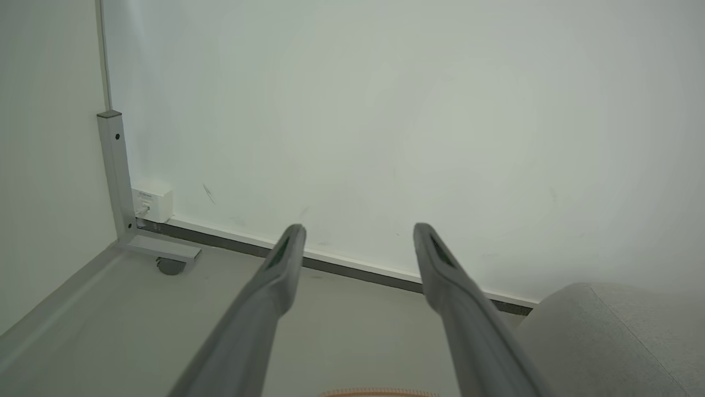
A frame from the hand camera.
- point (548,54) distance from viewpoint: 55 centimeters
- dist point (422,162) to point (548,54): 34 centimeters
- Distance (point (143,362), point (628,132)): 119 centimeters
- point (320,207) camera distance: 74 centimeters
